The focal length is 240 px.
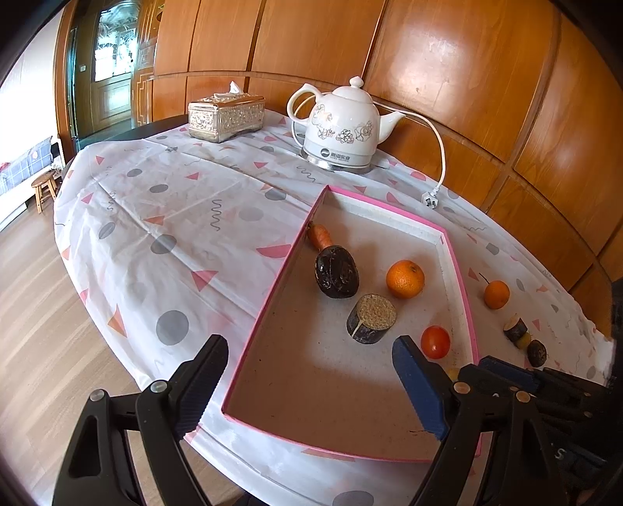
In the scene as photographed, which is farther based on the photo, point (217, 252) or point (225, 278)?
point (217, 252)

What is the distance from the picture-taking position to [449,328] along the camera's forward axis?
0.712 feet

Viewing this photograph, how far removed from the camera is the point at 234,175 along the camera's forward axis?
0.35 meters

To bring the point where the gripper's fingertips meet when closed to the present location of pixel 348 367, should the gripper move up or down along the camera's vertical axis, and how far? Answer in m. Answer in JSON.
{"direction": "down", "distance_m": 0.040}

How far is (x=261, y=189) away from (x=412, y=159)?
37.2cm

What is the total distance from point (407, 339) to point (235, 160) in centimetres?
41.2

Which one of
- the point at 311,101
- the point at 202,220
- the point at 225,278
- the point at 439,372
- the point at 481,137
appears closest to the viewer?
the point at 439,372

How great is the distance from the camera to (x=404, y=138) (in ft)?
1.51

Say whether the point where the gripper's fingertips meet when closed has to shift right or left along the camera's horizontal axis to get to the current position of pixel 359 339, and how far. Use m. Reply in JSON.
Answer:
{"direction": "right", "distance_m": 0.041}

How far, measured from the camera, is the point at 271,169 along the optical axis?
1.254ft

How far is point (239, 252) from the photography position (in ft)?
0.77

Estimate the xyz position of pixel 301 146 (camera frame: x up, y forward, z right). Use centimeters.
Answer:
(27.6, 48.4, -1.8)

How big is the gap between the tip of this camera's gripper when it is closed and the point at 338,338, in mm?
67

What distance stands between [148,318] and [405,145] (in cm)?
57.5

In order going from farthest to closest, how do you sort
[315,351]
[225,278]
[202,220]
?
1. [202,220]
2. [225,278]
3. [315,351]

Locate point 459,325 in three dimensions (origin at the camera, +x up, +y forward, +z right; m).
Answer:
(-0.056, 0.207, 0.155)

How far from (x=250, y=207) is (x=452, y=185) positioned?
45.5cm

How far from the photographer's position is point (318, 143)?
409mm

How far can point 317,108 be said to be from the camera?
37.8cm

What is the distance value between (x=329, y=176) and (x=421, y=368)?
1.224 ft

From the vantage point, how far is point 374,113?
0.37m

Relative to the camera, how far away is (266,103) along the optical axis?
58.6cm

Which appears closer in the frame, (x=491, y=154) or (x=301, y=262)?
(x=301, y=262)

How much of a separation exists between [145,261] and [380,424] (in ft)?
0.84

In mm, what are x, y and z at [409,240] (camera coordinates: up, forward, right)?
(41, 310, 138)

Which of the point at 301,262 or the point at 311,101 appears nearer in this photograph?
the point at 301,262

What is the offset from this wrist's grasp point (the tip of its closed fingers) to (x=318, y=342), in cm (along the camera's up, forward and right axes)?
(-2.2, 5.2, 0.8)
